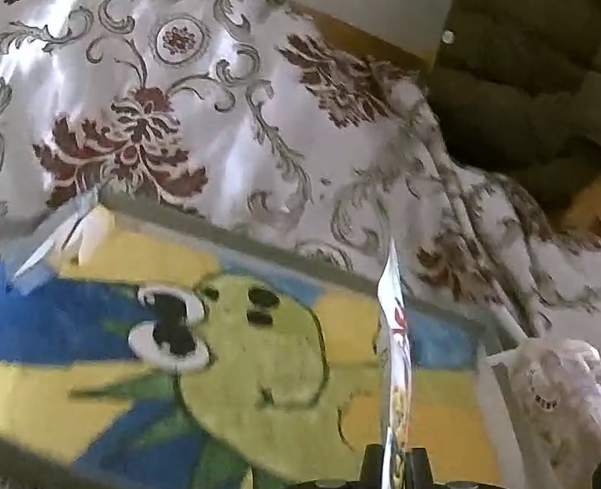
How much farther from the viewer is pixel column 136, row 98 than pixel column 530, row 457 in inches? -> 7.1 inches
How distant is pixel column 136, row 98 from pixel column 36, row 206 in inches? -> 5.8 inches
ok so pixel column 450, row 418 and pixel column 381, row 220, which one is further away from the camera in this shot -> pixel column 381, row 220
Range to pixel column 98, row 220 in inches? -> 16.1 inches
Pixel column 177, row 393 — depth in inches? -> 12.2 inches
